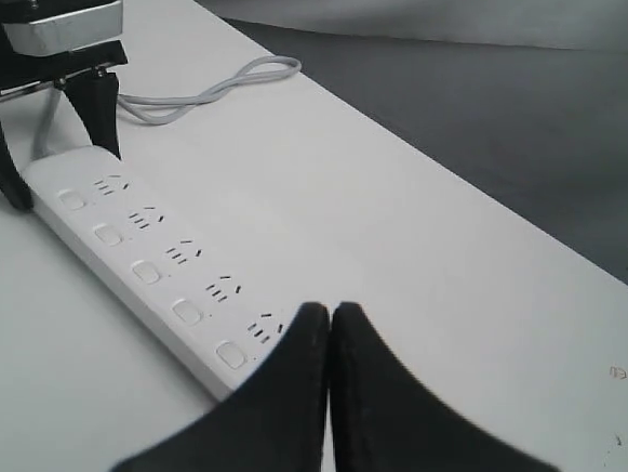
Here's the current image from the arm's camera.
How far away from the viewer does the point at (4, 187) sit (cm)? That's 39.4 centimeters.
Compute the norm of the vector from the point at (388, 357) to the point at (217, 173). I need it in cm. ~43.6 centimeters
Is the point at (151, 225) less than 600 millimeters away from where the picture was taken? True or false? True
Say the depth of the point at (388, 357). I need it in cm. Approximately 9.2 centimeters.
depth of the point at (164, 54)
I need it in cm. The camera is 62.0 centimeters from the point at (164, 54).
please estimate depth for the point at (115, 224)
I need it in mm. The depth is 393 millimeters.
